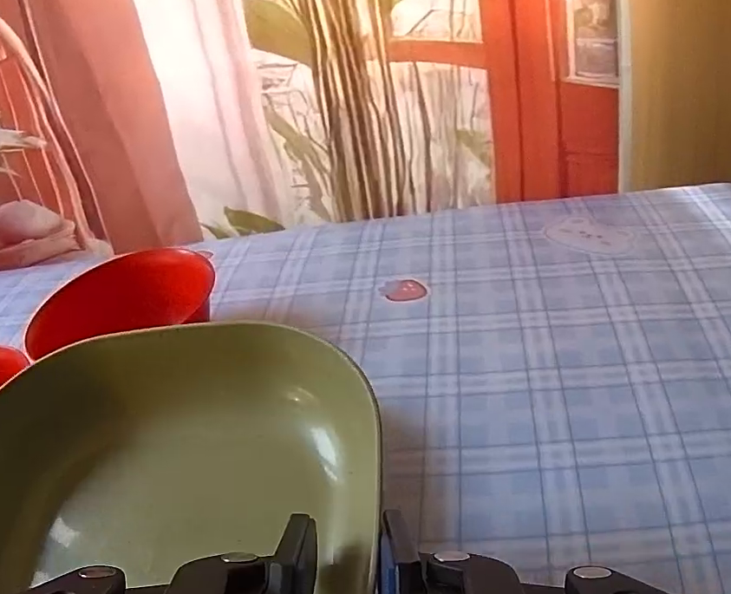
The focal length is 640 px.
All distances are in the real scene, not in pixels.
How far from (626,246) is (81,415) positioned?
35.2 cm

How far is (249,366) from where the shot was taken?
0.637ft

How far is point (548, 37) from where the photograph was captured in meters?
0.469

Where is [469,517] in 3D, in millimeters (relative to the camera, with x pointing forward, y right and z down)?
(257, 44, 90)

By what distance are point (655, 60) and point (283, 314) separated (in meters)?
0.383

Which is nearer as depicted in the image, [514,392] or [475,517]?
[475,517]

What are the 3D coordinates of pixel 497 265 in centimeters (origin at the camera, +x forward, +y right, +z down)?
(41.5, 8.5, -2.1)

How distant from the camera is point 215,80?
1.780 ft

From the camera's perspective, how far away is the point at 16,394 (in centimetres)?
18.7

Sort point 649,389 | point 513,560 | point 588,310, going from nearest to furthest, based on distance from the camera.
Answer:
point 513,560, point 649,389, point 588,310

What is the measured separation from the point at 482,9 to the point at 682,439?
35.3 centimetres

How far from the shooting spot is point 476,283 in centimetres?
40.1

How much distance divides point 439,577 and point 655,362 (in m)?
0.264

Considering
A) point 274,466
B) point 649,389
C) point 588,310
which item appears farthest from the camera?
point 588,310

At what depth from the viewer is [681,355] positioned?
31.5 cm

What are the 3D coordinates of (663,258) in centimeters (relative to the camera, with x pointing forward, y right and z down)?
(39.5, 19.4, -2.9)

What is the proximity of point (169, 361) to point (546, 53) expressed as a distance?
40.5cm

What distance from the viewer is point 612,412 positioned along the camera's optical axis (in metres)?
0.291

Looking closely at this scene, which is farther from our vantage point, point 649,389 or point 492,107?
point 492,107

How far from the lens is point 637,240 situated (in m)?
0.417

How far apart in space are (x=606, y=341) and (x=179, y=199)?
1.432 feet

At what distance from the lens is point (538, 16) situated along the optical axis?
0.462 metres

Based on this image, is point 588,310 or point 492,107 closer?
point 588,310
